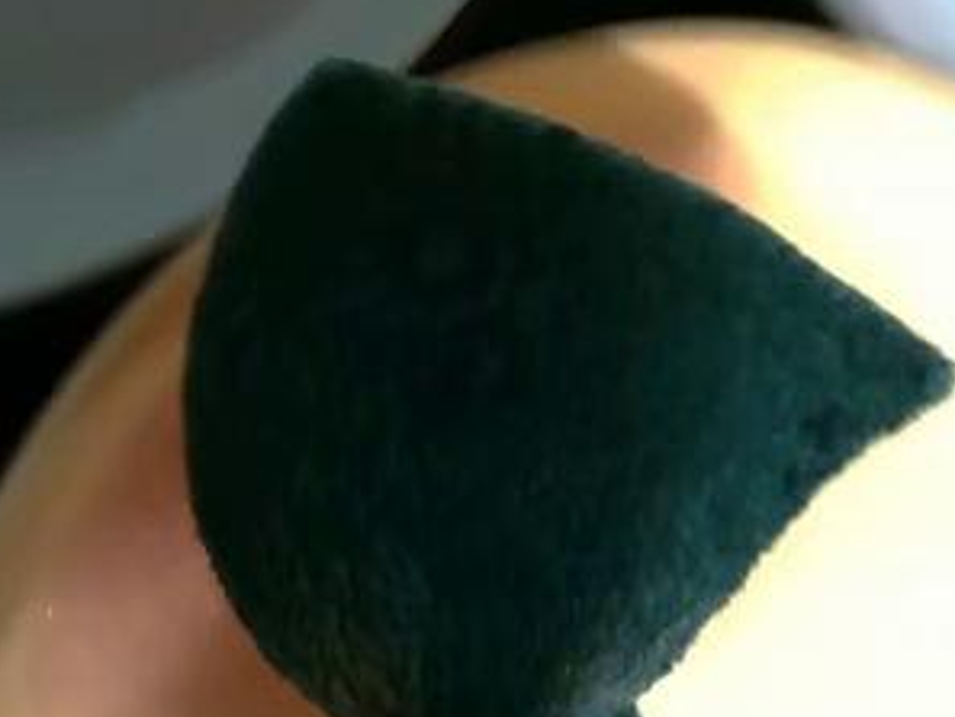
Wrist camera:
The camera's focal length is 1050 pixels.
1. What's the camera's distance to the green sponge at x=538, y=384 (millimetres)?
About 85 mm
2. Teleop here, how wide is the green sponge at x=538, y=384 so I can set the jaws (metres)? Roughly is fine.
About 0.06 m
